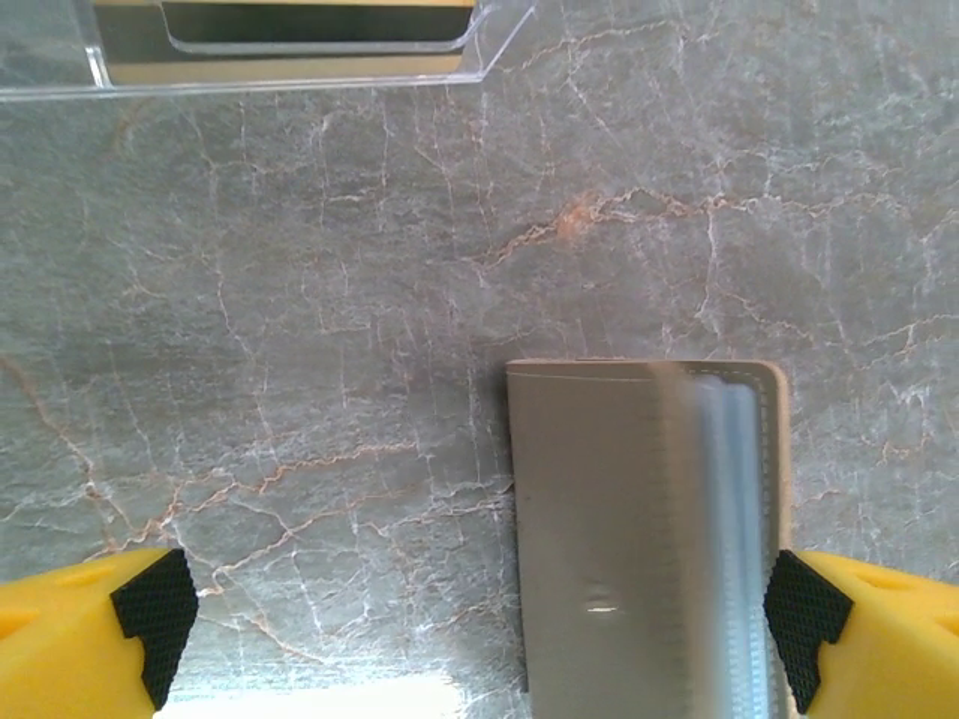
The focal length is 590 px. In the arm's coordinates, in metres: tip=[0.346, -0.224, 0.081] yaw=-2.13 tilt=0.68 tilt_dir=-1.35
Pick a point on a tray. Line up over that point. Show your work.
Tray: at (285, 68)
Spot straight below the gripper: (351, 498)
Gap right in the picture ≈ -0.016 m
Gap up in the picture ≈ 0.110 m
Picture right, in the arm's axes = (cos(yaw), sin(yaw)) = (cos(-2.13), sin(-2.13)) = (-0.531, -0.848)
Picture up, in the arm's axes = (-sin(yaw), cos(yaw)) = (0.848, -0.531)
Move = gap right × picture right + gap up × picture up = -0.016 × (-0.531, -0.848) + 0.110 × (0.848, -0.531) = (0.102, -0.045) m
New position = tip + move = (0.346, -0.224) + (0.102, -0.045) = (0.448, -0.269) m
Distance to move = √(0.102² + (-0.045)²) = 0.111 m
Lined up already (within 0.02 m)? 0.111 ≥ 0.02, so no
